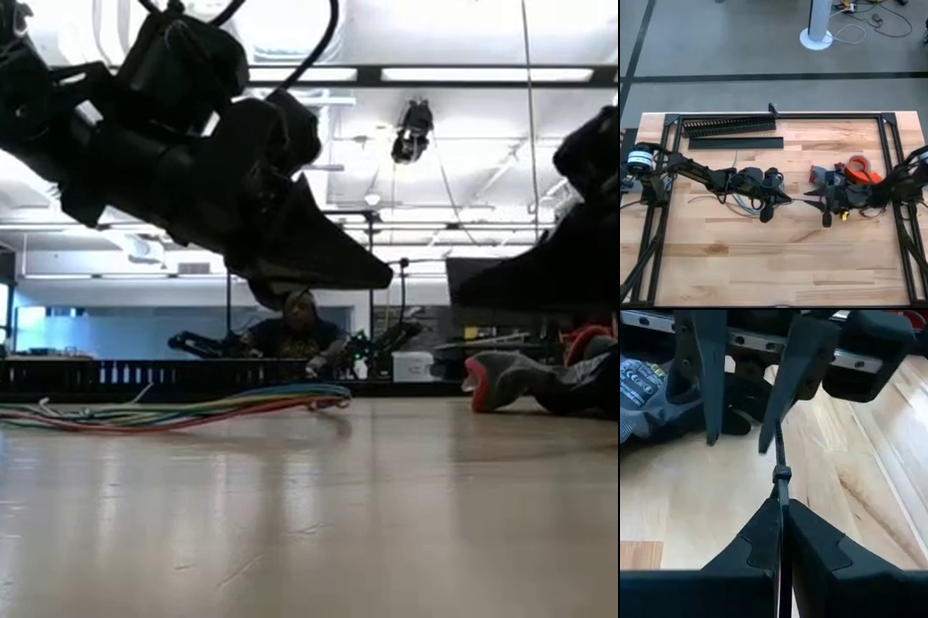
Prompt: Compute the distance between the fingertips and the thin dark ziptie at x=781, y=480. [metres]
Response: 0.012 meters

